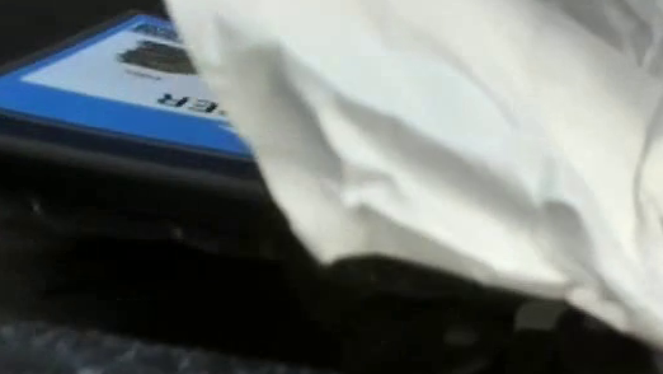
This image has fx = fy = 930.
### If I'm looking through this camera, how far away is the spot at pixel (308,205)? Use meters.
Looks like 0.13 m.

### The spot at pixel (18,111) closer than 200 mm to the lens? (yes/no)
no

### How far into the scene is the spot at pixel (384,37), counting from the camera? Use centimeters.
Depth: 12 cm.

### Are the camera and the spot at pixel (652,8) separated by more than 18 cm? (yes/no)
no

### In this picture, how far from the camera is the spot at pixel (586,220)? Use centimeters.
Around 12 cm.

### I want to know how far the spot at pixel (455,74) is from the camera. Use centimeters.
The depth is 12 cm.

